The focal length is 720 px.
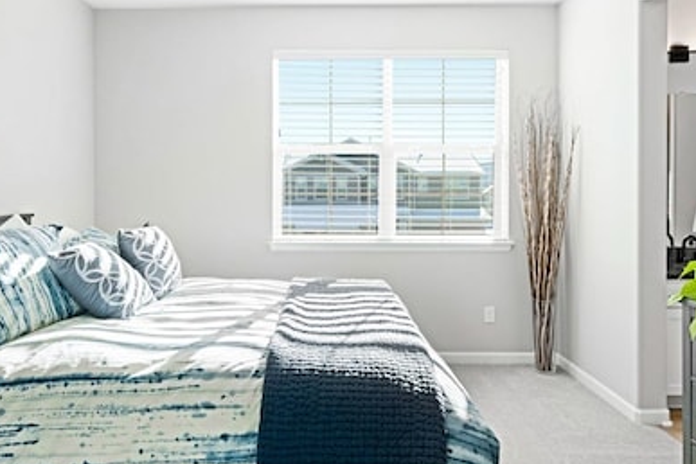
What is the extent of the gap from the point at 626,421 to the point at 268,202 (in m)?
2.65

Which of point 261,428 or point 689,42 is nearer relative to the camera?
point 261,428

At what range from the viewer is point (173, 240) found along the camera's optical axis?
16.9ft

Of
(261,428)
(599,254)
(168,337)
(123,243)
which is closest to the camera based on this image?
(261,428)

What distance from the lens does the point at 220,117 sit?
5.12 m

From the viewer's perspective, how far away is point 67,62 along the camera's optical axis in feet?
14.9

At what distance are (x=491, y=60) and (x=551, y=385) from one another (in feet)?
7.44

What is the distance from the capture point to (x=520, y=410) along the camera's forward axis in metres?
4.11

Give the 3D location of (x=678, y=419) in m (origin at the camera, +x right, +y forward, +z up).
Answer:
(1.76, 4.01, -0.99)

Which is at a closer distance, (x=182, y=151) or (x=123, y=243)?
(x=123, y=243)

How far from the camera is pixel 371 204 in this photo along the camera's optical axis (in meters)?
5.28

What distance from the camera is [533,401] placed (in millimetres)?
4295

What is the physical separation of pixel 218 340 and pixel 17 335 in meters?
0.70

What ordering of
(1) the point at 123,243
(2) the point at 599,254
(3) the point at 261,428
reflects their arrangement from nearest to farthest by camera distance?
(3) the point at 261,428 → (1) the point at 123,243 → (2) the point at 599,254

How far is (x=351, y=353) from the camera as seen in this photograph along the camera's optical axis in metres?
2.35

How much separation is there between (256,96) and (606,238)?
2.52 m

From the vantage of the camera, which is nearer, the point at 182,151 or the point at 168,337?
the point at 168,337

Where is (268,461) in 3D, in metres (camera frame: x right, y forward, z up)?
(-0.22, 2.07, -0.64)

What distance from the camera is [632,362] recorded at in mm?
3992

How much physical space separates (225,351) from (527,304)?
3.34 meters

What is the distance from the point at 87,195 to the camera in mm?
4974

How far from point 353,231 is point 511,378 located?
1467 mm

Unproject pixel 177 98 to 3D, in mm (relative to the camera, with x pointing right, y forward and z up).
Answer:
(-1226, 5098, 961)
